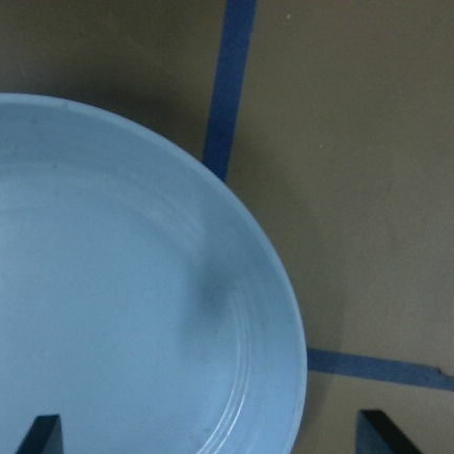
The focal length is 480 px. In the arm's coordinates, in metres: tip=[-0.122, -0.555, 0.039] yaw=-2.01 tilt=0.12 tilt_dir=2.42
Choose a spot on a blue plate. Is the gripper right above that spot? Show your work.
Blue plate: at (42, 260)
Where the gripper would land: (203, 377)
Gap right in the picture ≈ -0.062 m
Gap up in the picture ≈ 0.049 m
Picture right, in the arm's axes = (cos(yaw), sin(yaw)) = (cos(-2.01), sin(-2.01)) = (-0.425, -0.905)
Picture up, in the arm's axes = (-sin(yaw), cos(yaw)) = (0.905, -0.425)
Move = gap right · picture right + gap up · picture up = -0.062 · (-0.425, -0.905) + 0.049 · (0.905, -0.425) = (0.071, 0.035) m
Target = tip + move = (-0.122, -0.555) + (0.071, 0.035) = (-0.051, -0.520) m
Length of the move = √(0.071² + 0.035²) = 0.079 m
Lined up (within 0.02 m)? 0.079 ≥ 0.02, so no
